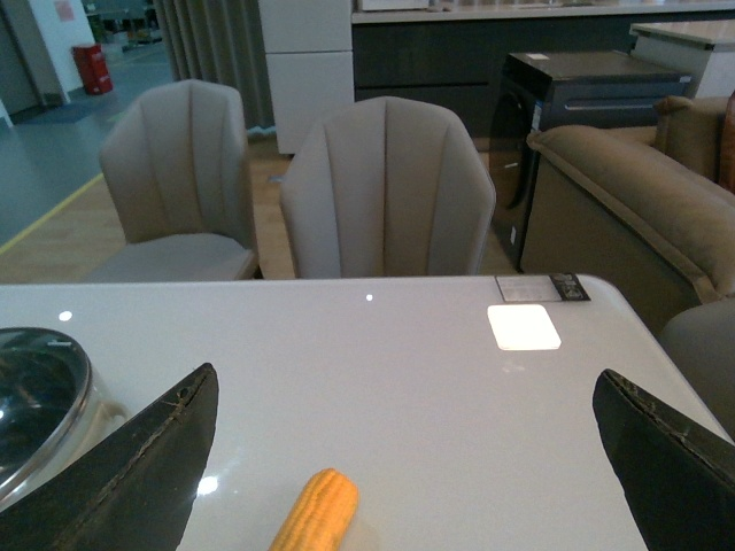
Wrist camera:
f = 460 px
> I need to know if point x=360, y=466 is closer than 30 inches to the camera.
Yes
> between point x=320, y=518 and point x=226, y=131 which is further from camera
point x=226, y=131
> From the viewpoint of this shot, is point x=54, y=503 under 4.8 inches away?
Yes
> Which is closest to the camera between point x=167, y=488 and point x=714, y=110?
point x=167, y=488
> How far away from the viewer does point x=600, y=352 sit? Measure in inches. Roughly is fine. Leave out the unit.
25
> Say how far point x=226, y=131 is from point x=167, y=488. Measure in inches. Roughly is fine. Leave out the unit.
54
